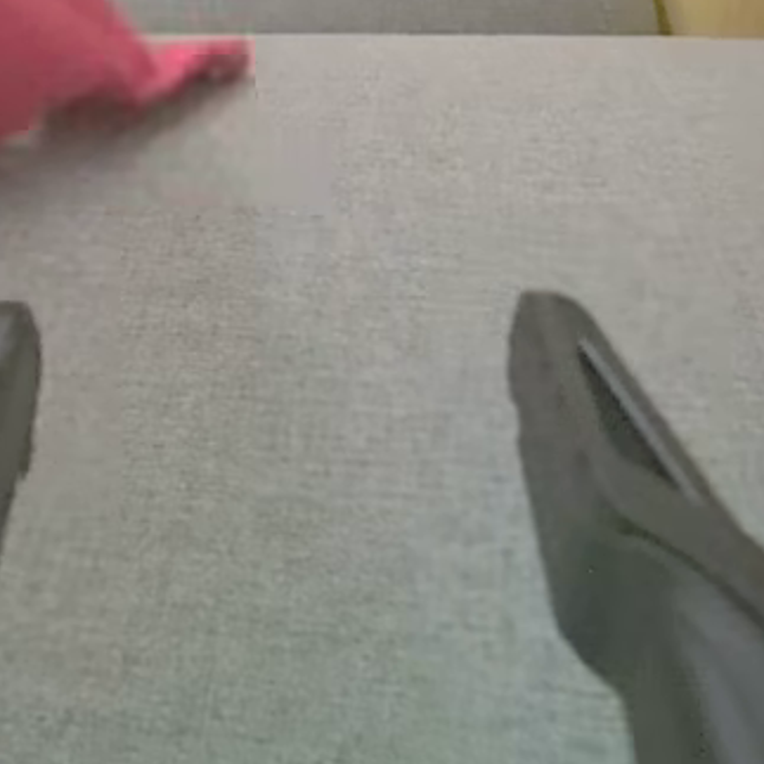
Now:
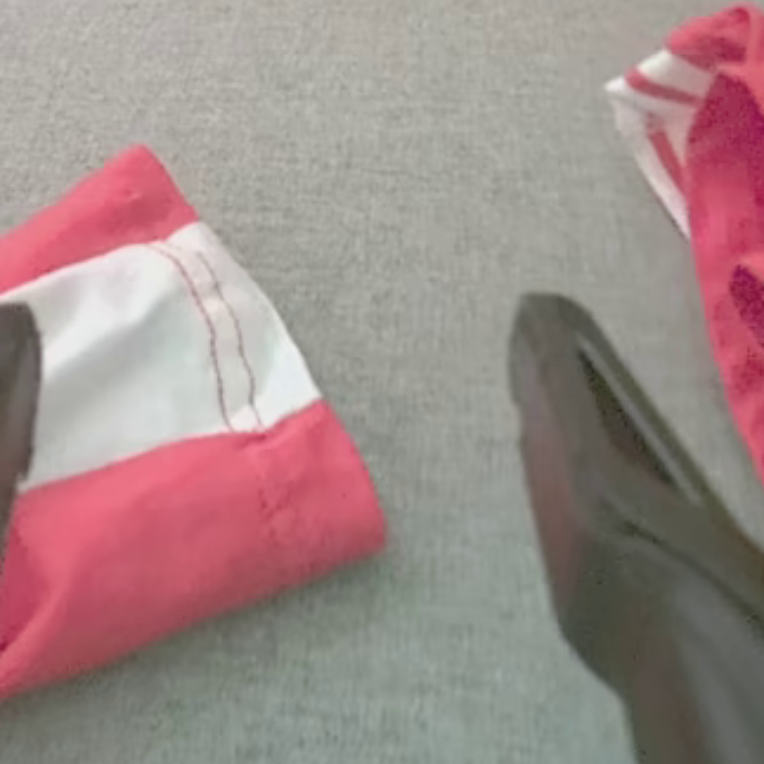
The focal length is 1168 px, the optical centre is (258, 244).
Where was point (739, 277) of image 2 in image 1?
out of view
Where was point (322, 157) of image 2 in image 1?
[484, 216]
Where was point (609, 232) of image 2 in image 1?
out of view
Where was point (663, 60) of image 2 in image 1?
out of view
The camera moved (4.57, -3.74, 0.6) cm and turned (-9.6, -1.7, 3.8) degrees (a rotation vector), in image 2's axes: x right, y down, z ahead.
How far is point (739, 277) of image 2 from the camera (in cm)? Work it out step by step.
In image 1: out of view, so can't triangulate
Depth ~ 18.5 cm
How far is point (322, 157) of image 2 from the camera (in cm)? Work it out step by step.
In image 1: (484, 216)
Lens distortion: small
Corrected for the turn = (484, 216) rotated by (9.6, 1.7, -3.8) degrees = (516, 0)
Parallax in x = 516 - 322 = 194 px
Pixels from centre = 516 - 258 = 258 px
Depth = (focal length * move right - pixels from centre * move ahead) / parallax = (1168 * 4.57 - 258 * 0.6) / 194 = (5337.76 - 154.8) / 194 = 5182.96 / 194 = 26.7 cm
